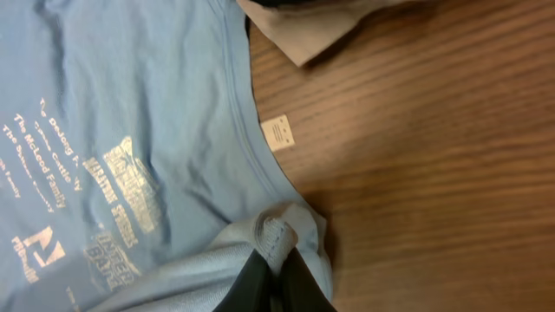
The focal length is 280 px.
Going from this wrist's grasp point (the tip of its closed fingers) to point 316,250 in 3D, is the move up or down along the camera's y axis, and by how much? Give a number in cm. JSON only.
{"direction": "down", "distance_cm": 4.3}

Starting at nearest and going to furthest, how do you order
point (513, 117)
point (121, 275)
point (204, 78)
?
1. point (513, 117)
2. point (204, 78)
3. point (121, 275)

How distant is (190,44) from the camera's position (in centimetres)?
25.4

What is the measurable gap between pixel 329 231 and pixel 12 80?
37.2 centimetres

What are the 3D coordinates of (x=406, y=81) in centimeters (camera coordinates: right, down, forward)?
(10.0, -5.5, 21.3)

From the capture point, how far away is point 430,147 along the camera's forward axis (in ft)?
0.695

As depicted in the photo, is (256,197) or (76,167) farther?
(76,167)

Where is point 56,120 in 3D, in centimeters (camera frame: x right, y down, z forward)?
(-23.2, -3.6, 29.6)

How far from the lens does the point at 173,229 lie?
10.62 inches

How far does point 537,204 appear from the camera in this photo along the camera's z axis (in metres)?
0.198

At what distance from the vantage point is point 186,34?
0.833 ft

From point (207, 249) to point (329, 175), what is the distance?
0.429 feet

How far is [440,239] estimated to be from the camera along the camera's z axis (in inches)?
8.43

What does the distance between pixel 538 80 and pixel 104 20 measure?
36.9 centimetres

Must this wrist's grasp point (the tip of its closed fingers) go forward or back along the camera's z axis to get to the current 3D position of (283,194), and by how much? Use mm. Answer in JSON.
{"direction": "forward", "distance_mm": 147}

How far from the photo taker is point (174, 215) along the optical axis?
268 millimetres

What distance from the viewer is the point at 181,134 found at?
0.857ft

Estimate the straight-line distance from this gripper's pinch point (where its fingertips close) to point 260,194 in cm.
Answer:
15.2

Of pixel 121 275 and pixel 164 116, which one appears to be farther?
pixel 121 275

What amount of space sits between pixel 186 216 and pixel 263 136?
107 mm

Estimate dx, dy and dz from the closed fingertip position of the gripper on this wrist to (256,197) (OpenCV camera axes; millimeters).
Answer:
(-16, 2, 153)

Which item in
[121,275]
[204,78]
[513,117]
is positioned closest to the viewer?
[513,117]

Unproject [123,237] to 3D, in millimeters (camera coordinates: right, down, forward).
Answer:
(-154, 85, 284)

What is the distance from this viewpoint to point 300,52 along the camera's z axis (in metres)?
0.197

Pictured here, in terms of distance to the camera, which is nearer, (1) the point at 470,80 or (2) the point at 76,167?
(1) the point at 470,80

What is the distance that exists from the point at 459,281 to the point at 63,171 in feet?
1.260
